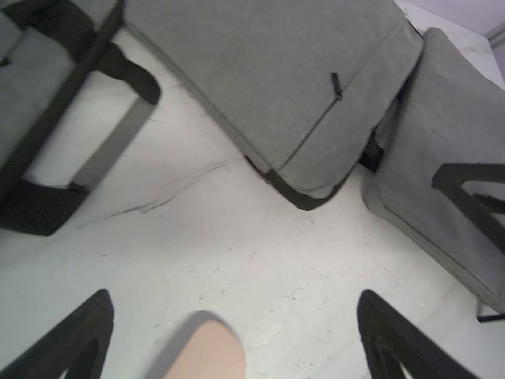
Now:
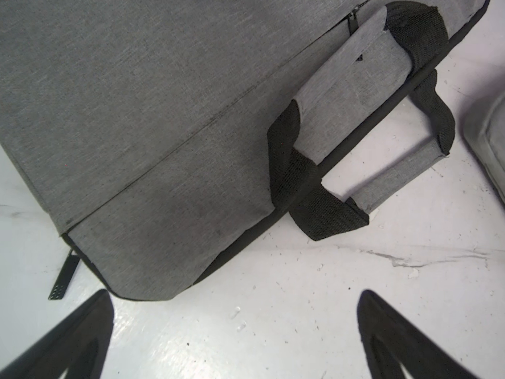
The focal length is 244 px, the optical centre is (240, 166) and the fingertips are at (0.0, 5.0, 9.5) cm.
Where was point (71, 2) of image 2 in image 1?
out of view
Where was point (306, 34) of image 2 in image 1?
out of view
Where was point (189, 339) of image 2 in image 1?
out of view
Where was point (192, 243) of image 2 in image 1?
out of view
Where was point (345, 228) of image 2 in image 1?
[73, 208]
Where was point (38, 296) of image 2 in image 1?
out of view
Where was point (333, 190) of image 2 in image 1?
[55, 182]
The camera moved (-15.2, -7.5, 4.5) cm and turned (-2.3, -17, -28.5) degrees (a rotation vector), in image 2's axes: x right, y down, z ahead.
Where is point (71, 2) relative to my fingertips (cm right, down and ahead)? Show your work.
Same point in image 1: out of view, so can't triangulate
Estimated depth ≈ 15.0 cm
Right of the camera ≈ -10.4 cm
Down from the camera ≈ -9.4 cm
Offset = (right, down, depth) - fingertips = (-10.4, -9.4, 15.0) - (0.0, 5.0, 9.5) = (-10.4, -14.4, 5.5) cm
Between the fingers? no
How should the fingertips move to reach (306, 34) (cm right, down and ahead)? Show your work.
Same point in image 1: out of view, so can't triangulate
Estimated depth ≈ 16.7 cm
Right of the camera ≈ 4.6 cm
Down from the camera ≈ -8.4 cm
Offset = (right, down, depth) - fingertips = (4.6, -8.4, 16.7) - (0.0, 5.0, 9.5) = (4.6, -13.4, 7.2) cm
Between the fingers? no
